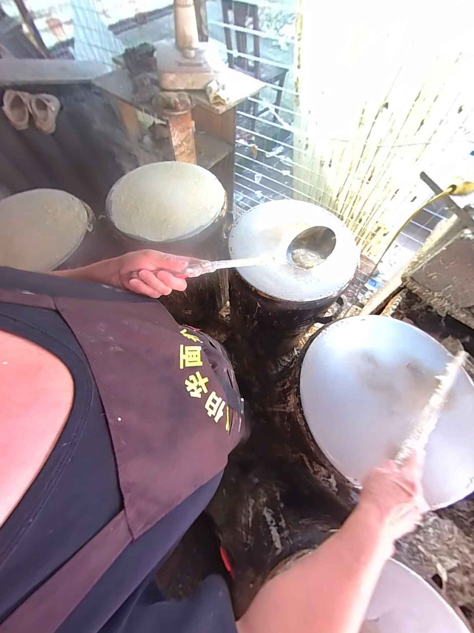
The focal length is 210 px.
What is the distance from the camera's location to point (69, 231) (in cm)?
64.9

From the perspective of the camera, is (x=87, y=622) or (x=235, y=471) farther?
(x=235, y=471)

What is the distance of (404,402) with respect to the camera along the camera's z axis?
444 millimetres

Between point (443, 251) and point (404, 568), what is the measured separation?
70.6 centimetres

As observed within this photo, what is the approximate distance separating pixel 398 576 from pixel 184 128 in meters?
1.332

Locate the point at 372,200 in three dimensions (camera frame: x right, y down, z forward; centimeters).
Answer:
(82.6, -70.6, 129.5)

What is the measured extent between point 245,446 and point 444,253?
1095mm

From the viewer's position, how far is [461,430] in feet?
1.431

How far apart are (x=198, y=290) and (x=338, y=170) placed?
45.10 inches

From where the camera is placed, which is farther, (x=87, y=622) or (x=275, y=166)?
(x=275, y=166)

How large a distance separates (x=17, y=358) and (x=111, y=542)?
0.149 m

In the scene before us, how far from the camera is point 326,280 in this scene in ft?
1.913

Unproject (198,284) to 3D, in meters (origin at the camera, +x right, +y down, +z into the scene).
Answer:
(-0.156, -0.129, 0.858)

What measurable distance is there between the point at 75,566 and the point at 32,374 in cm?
12.7

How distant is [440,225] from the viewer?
834 mm

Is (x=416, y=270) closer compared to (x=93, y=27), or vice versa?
(x=416, y=270)

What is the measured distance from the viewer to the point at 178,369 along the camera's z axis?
0.276 meters

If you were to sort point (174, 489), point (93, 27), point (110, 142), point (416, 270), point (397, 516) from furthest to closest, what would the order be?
point (93, 27)
point (416, 270)
point (110, 142)
point (397, 516)
point (174, 489)

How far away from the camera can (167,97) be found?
0.745m

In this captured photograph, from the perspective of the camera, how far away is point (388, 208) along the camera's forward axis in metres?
1.299

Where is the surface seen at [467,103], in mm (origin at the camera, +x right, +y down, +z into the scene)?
(835, -771, 774)

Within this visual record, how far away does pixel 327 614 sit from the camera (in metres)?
0.219

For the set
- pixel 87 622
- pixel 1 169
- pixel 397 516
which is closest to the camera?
pixel 87 622
